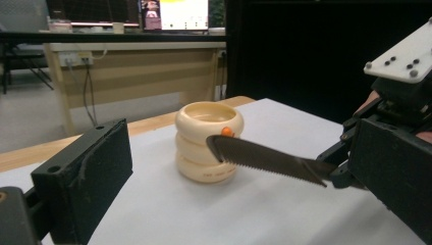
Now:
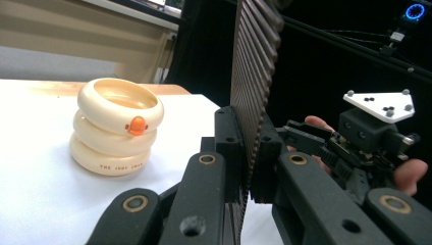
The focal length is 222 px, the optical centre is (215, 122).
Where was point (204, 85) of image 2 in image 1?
[263, 89]
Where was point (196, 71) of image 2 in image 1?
[252, 79]
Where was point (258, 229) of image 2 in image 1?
[362, 212]
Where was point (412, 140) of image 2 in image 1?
out of view
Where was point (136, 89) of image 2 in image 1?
[215, 106]
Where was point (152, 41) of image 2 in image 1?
[205, 63]
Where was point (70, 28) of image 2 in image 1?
[140, 74]
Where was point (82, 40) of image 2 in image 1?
[150, 81]
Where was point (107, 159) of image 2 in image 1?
[208, 168]
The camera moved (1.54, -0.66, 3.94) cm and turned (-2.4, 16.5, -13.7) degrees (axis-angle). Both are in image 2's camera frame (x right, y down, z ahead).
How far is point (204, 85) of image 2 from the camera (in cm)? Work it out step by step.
Same point in image 1: (263, 89)
Lens distortion: small
Without the rotation = (263, 89) rotated by (2.4, -16.5, 13.7) degrees = (206, 85)
Shift in x = 206 − 204 = 2 px, too small to triangulate
Estimated depth ≈ 159.1 cm
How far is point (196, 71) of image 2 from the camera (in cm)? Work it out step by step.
Same point in image 1: (252, 79)
Lens distortion: small
Without the rotation = (252, 79) rotated by (2.4, -16.5, 13.7) degrees = (198, 72)
Shift in x = 198 − 196 = 2 px, too small to triangulate
Estimated depth ≈ 157.5 cm
